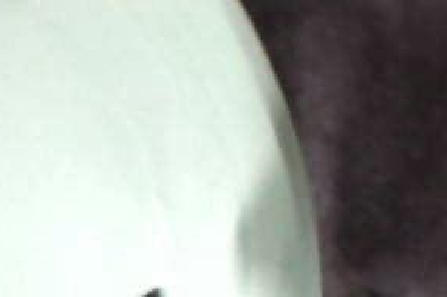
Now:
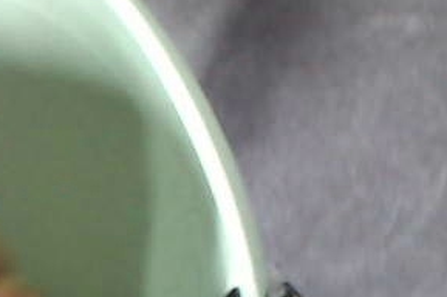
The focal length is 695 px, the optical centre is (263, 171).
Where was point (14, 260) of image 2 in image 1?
out of view
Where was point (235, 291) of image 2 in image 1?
on the gripper
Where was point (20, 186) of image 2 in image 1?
out of view
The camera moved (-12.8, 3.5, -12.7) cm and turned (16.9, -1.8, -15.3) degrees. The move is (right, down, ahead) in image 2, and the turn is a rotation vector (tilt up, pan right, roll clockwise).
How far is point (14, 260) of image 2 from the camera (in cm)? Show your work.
Match in image 1: out of view, so can't triangulate
Depth ≈ 19.2 cm
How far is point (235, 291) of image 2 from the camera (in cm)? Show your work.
Match in image 1: it moves with the camera, so can't triangulate
Depth ≈ 12.7 cm
